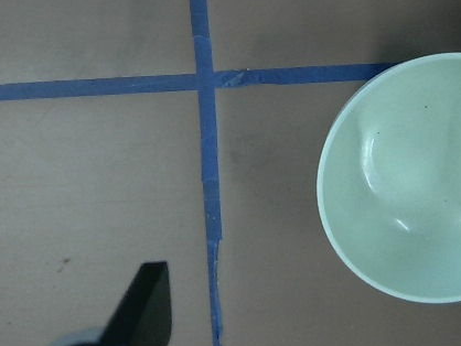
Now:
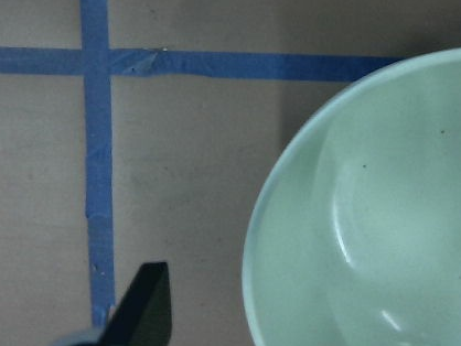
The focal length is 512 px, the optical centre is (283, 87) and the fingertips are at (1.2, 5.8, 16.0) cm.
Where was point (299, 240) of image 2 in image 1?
[344, 180]
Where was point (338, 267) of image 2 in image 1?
[369, 198]
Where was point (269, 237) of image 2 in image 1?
[329, 182]
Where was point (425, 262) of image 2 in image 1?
[422, 192]
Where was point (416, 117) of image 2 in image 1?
[408, 99]
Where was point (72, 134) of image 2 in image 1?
[191, 128]
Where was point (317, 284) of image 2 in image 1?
[358, 209]
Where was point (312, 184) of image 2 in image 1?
[349, 147]
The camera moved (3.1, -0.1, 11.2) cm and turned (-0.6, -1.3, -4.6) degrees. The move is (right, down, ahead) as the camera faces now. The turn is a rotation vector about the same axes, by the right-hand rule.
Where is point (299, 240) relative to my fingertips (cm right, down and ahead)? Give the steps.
In image 1: (344, 180)
Lens distortion: small
Corrected for the turn = (344, 180) rotated by (0.6, 1.3, 4.6) degrees = (348, 180)
Shift in y = 180 − 240 = -60 px
Pixels from centre = 180 − 87 = 93 px
Depth = (focal length × move down − pixels from centre × move ahead) ÷ shift = (512 × (-0.1) − 93 × 11.2) ÷ (-60) = (-51.2 − 1041.6) ÷ (-60) = -1092.8 ÷ (-60) = 18.2 cm
Right of the camera = (x − centre x) × depth ÷ focal length = (299 − 283) × 18.2 ÷ 512 = 0.6 cm
Down from the camera = (y − centre y) × depth ÷ focal length = (240 − 87) × 18.2 ÷ 512 = 5.4 cm
From the fingertips = (right, down, depth) − fingertips = (0.6, 5.4, 18.2) − (1.2, 5.8, 16.0) = (-0.6, -0.4, 2.2) cm
Between the fingers? no
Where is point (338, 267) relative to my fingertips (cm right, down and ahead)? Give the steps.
In image 1: (369, 198)
Lens distortion: small
Corrected for the turn = (369, 198) rotated by (0.6, 1.3, 4.6) degrees = (372, 200)
Shift in y = 200 − 267 = -67 px
Pixels from centre = 200 − 87 = 113 px
Depth = (focal length × move down − pixels from centre × move ahead) ÷ shift = (512 × (-0.1) − 113 × 11.2) ÷ (-67) = (-51.2 − 1265.6) ÷ (-67) = -1316.8 ÷ (-67) = 19.7 cm
Right of the camera = (x − centre x) × depth ÷ focal length = (338 − 283) × 19.7 ÷ 512 = 2.1 cm
Down from the camera = (y − centre y) × depth ÷ focal length = (267 − 87) × 19.7 ÷ 512 = 6.9 cm
From the fingertips = (right, down, depth) − fingertips = (2.1, 6.9, 19.7) − (1.2, 5.8, 16.0) = (0.9, 1.1, 3.7) cm
Between the fingers? no
